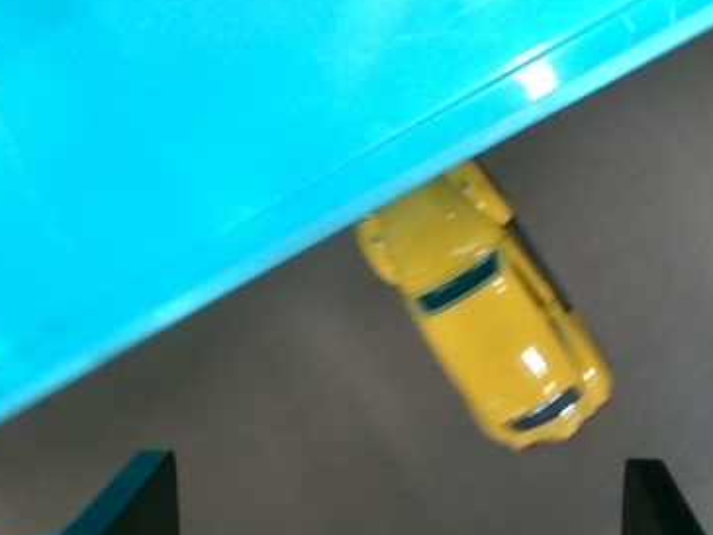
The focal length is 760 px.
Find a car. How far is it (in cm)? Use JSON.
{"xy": [492, 332], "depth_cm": 23.9}
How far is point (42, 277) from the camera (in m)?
0.276
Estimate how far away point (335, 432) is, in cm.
28.0
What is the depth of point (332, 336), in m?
0.274
